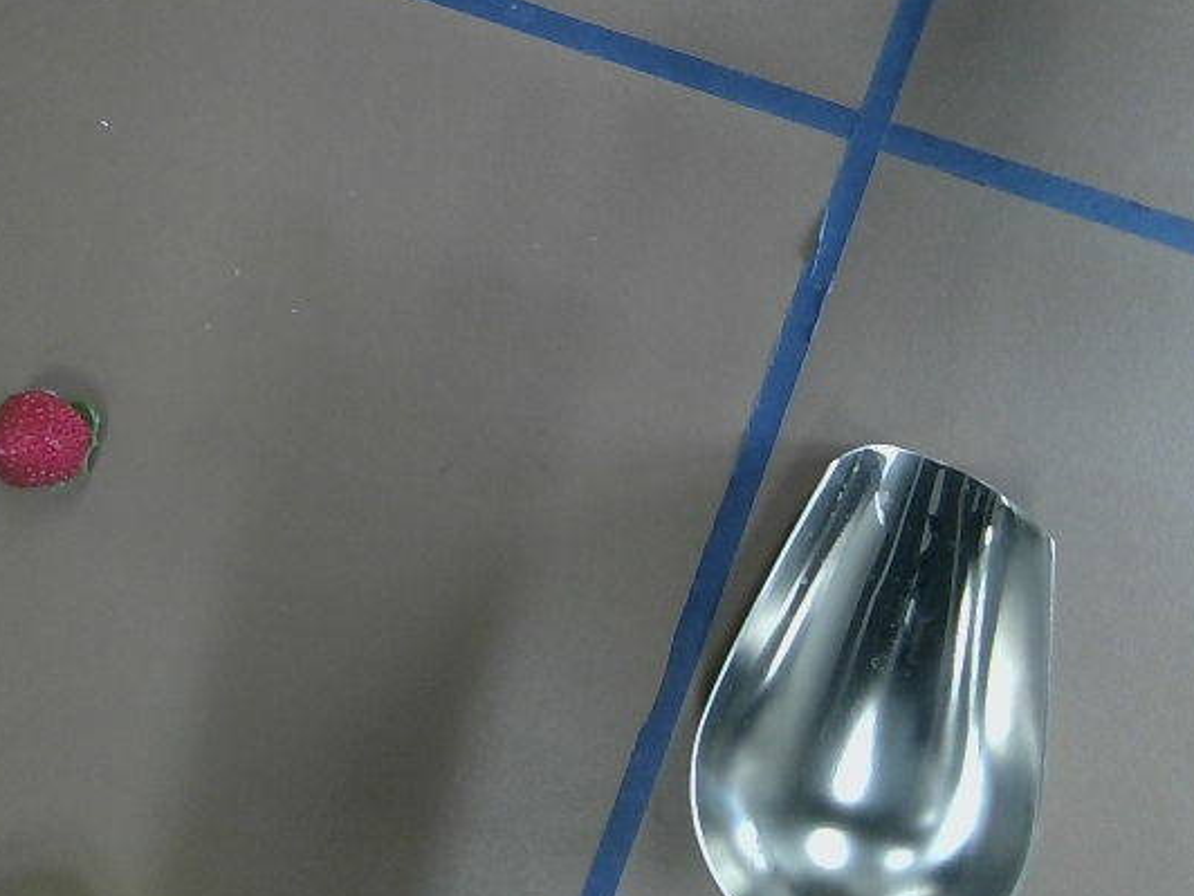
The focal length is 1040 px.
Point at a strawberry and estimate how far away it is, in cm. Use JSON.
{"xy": [41, 436], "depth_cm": 32.6}
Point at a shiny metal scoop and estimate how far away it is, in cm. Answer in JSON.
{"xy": [869, 751], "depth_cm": 31.0}
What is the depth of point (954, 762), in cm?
30.7
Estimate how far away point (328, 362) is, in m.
0.34
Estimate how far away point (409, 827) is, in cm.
33.8
